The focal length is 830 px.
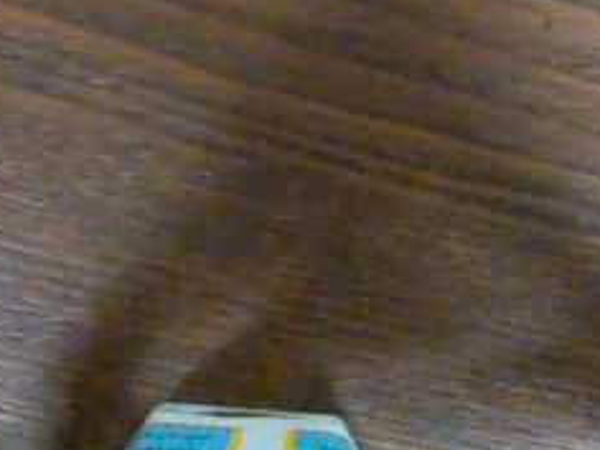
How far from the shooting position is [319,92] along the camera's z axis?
10.4 centimetres

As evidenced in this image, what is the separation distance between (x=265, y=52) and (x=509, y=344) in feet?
0.161

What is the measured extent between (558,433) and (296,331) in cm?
3.7

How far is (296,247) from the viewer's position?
107 millimetres

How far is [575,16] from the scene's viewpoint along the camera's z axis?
0.332 ft

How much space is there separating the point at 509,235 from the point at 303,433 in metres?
0.036

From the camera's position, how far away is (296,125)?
0.105 meters

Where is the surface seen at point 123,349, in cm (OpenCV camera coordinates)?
(-2.2, 1.6, 10.9)

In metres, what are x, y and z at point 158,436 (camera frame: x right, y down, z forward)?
(-0.016, 0.025, 0.099)

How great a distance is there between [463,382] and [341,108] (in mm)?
39

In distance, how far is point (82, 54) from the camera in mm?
105

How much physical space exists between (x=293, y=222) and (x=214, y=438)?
2.8 centimetres

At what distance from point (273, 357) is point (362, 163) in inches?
1.08

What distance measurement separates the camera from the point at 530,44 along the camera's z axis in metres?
0.102

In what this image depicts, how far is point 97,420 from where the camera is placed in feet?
0.363

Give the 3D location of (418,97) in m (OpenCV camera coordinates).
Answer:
(0.015, -0.016, 0.104)

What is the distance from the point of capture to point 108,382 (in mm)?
110

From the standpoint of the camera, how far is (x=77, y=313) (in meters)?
0.109
